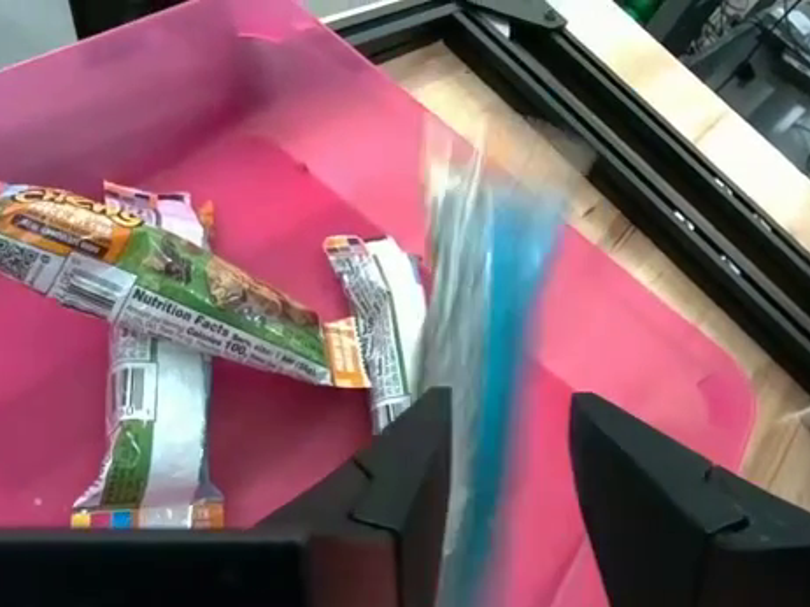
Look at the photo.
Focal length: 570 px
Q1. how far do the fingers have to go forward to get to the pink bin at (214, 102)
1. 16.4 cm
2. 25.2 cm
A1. 1

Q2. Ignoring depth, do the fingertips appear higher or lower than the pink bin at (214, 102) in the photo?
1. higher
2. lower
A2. 2

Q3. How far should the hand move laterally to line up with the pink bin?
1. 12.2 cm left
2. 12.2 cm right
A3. 1

